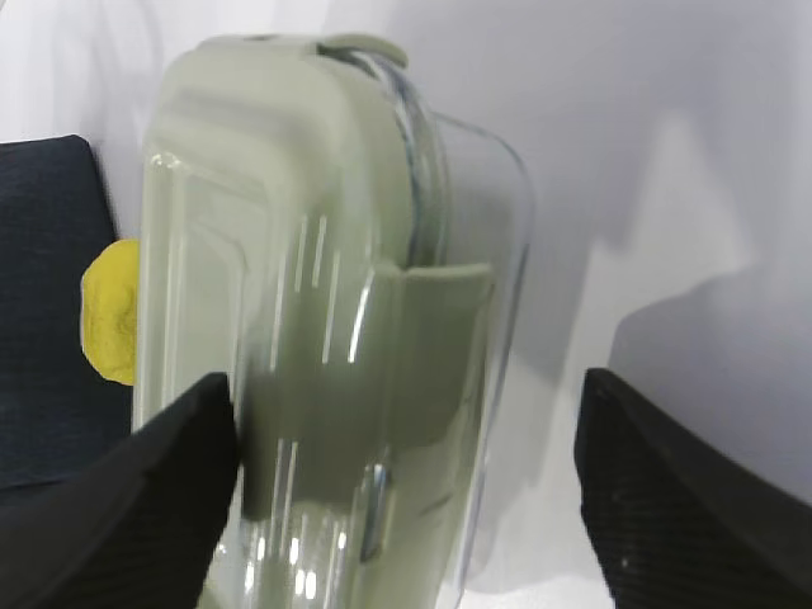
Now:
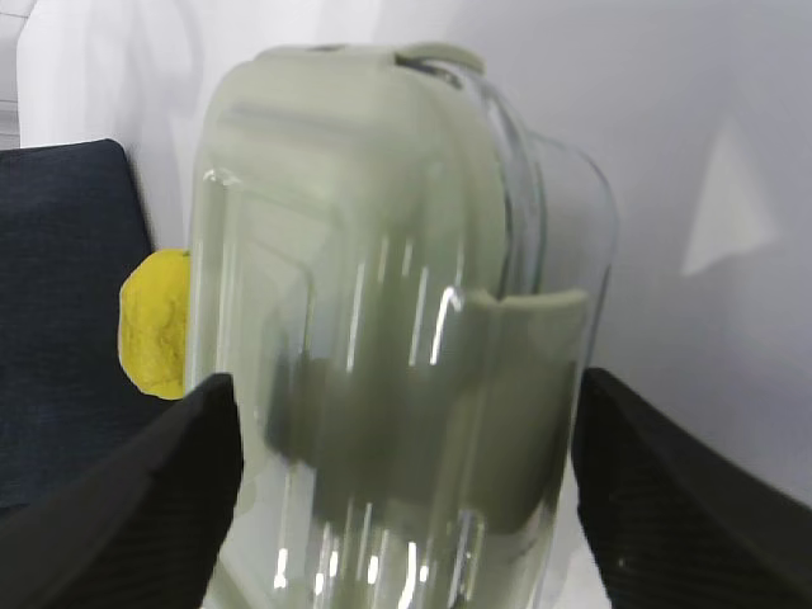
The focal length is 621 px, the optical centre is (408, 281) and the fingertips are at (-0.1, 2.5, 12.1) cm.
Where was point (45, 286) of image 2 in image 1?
[9, 277]
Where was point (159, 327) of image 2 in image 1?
[119, 314]
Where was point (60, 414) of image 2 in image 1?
[25, 402]
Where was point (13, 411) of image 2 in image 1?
out of view
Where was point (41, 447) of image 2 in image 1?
[7, 434]
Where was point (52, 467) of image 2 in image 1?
[18, 454]
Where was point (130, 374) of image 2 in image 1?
[92, 361]
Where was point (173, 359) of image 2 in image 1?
[133, 345]
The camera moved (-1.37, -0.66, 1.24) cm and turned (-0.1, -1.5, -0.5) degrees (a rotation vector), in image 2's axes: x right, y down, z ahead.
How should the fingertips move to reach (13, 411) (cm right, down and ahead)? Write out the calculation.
In image 1: out of view, so can't triangulate
Depth by eye ≈ 28.7 cm
Right of the camera ≈ -18.1 cm
Down from the camera ≈ 6.0 cm
Offset = (right, down, depth) − fingertips = (-18.1, 6.0, 28.7) − (-0.1, 2.5, 12.1) = (-18.0, 3.5, 16.6) cm
If I closed now, would that point be between the fingertips? no
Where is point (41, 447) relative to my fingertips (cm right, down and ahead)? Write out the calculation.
In image 1: (7, 434)
Lens distortion: small
Without the rotation = (7, 434) rotated by (0.1, 1.5, 0.5) degrees = (29, 427)
Disparity in y = 427 − 447 = -20 px
Pixels from centre = 427 − 281 = 146 px
Depth = (focal length × move down − pixels from centre × move ahead) / disparity = (621 × (-0.66) − 146 × 1.24) / (-20) = (-409.86 − 181.04) / (-20) = -590.9 / (-20) = 29.5 cm
Right of the camera ≈ -17.2 cm
Down from the camera ≈ 7.8 cm
Offset = (right, down, depth) − fingertips = (-17.2, 7.8, 29.5) − (-0.1, 2.5, 12.1) = (-17.1, 5.3, 17.4) cm
If I closed now, would that point be between the fingertips? no
